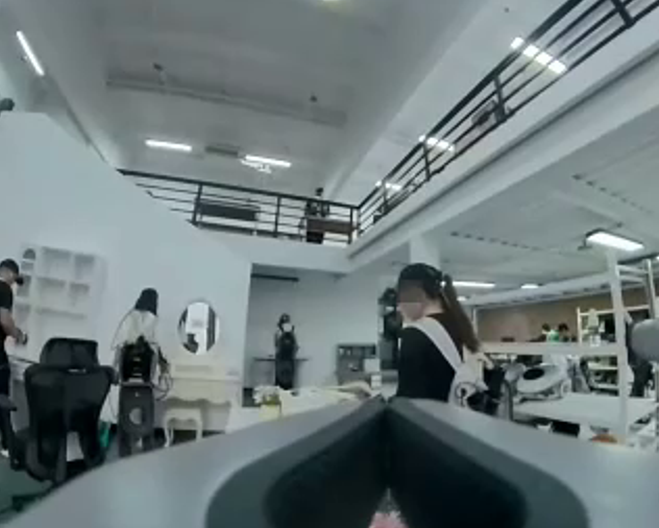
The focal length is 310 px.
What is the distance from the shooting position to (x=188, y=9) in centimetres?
409.2

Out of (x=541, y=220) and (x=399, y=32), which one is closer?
(x=541, y=220)

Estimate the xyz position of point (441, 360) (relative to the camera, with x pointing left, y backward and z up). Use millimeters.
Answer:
(-393, -1060, -352)

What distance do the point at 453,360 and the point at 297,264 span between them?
187.32 inches

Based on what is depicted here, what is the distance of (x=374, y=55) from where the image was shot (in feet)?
15.819

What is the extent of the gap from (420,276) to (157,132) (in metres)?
8.510

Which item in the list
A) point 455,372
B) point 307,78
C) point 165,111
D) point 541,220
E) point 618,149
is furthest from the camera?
point 165,111

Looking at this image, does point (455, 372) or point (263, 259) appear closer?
point (455, 372)

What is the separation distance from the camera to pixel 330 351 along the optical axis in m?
6.660

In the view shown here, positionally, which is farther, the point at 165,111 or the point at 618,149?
the point at 165,111

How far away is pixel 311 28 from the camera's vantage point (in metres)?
4.408

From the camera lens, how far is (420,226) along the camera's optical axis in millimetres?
3440

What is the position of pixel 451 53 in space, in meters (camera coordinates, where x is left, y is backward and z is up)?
(-1.683, -3.775, 3.094)

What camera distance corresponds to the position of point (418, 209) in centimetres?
343.4

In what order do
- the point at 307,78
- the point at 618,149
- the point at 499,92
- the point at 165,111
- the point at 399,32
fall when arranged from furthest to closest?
the point at 165,111, the point at 307,78, the point at 399,32, the point at 499,92, the point at 618,149

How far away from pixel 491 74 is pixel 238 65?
4.749 m

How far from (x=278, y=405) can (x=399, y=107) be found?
5046 millimetres

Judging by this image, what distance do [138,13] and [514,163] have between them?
610.1 cm

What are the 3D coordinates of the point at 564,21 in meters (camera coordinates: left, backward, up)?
(-1.982, -1.828, 2.158)

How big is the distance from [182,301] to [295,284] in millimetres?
3164

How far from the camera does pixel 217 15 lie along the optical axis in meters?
4.226

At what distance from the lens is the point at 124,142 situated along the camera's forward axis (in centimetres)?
775.3

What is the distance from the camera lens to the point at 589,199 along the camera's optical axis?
7.323 ft
